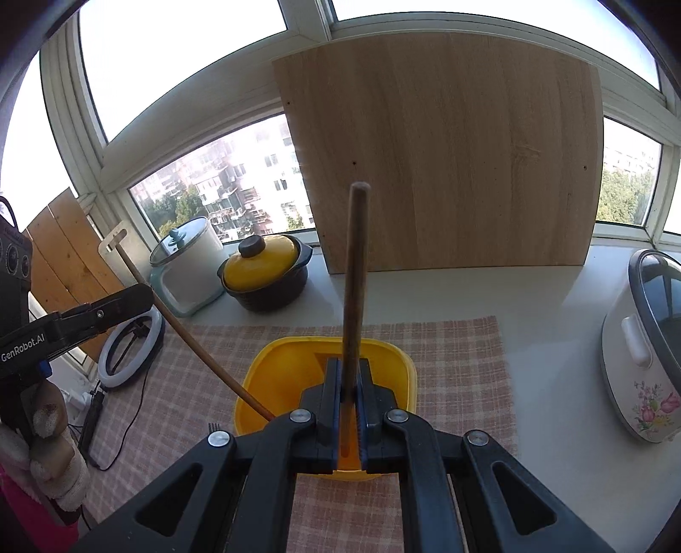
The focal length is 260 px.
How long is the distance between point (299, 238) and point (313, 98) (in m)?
0.344

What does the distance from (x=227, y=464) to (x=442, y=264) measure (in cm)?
46.7

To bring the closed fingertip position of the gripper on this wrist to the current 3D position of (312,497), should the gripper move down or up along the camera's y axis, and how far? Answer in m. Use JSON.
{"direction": "down", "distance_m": 0.204}

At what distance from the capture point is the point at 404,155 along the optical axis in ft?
1.138

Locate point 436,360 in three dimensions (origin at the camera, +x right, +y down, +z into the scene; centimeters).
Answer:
(13.0, 8.9, 33.9)

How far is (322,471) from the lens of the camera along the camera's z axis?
6.6cm

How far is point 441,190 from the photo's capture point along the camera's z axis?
37.1 cm

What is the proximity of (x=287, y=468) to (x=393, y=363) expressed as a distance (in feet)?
0.562

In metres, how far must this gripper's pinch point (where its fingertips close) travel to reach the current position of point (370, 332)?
0.274

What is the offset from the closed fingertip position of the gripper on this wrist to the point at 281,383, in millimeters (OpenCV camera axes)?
(-64, 54, 128)

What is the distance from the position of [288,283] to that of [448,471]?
403 mm

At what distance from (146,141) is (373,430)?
2.248 ft

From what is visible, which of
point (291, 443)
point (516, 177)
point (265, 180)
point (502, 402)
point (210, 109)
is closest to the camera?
point (291, 443)

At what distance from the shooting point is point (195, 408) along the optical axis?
0.360m

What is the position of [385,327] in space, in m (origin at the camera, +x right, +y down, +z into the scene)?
(0.066, 0.049, 0.399)

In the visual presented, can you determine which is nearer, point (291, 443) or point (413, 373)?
point (291, 443)

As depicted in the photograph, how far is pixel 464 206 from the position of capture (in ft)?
1.240

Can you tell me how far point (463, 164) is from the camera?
1.096 feet

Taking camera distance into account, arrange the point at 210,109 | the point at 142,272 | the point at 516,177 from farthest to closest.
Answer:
the point at 142,272 > the point at 210,109 > the point at 516,177

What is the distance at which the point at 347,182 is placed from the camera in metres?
0.393

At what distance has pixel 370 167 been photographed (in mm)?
371

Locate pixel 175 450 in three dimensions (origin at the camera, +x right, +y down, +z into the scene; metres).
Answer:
(-0.270, 0.251, 0.306)

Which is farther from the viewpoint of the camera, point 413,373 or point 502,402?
point 502,402

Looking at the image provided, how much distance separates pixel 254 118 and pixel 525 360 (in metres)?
0.610

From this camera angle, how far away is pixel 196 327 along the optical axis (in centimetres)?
49.9

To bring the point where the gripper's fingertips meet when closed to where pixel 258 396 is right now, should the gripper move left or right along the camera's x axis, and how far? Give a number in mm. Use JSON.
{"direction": "left", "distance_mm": 81}

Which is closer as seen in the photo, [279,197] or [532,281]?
[532,281]
